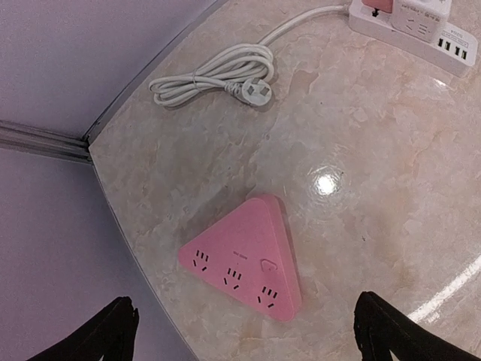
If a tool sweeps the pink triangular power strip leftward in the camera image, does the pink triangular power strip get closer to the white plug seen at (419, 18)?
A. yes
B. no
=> B
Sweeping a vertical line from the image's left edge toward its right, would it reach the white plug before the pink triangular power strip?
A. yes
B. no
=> B
